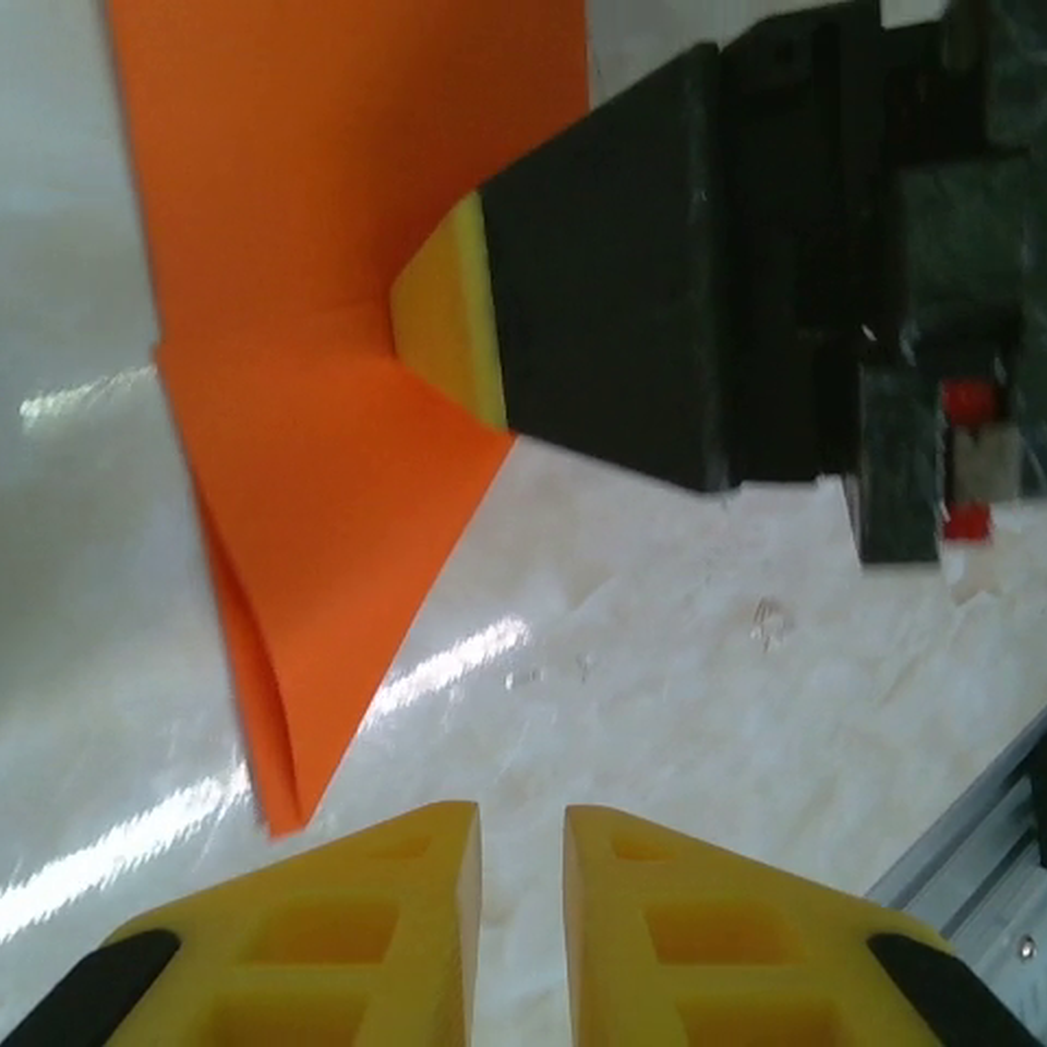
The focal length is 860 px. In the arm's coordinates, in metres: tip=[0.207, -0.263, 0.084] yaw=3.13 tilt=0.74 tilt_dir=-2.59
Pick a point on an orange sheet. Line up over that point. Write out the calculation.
Orange sheet: pixel (306, 131)
Where the gripper would land: (273, 694)
Gap right in the image ≈ 0.007 m
Gap up in the image ≈ 0.098 m
Image right, in the arm's axes = (cos(yaw), sin(yaw)) = (cos(3.13), sin(3.13)) = (-1.000, 0.012)
Image up, in the arm's axes = (-sin(yaw), cos(yaw)) = (-0.012, -1.000)
Move = gap right * image right + gap up * image up = 0.007 * (-1.000, 0.012) + 0.098 * (-0.012, -1.000) = (-0.008, -0.098) m
New position = tip + move = (0.207, -0.263) + (-0.008, -0.098) = (0.199, -0.361) m
Length of the move = sqrt((-0.008)^2 + (-0.098)^2) = 0.098 m
Already lined up (within 0.02 m)? 0.098 >= 0.02, so no
